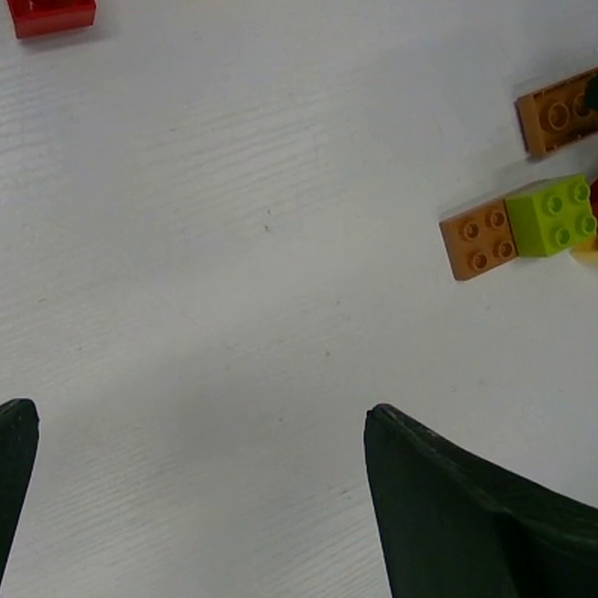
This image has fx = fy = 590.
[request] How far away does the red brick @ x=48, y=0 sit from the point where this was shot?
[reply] approx. 0.217m
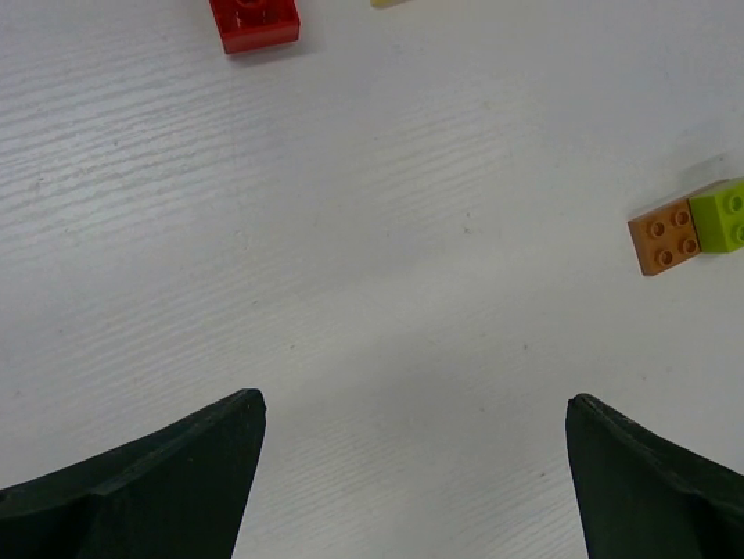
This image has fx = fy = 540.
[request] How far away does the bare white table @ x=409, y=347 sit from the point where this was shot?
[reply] approx. 0.267m
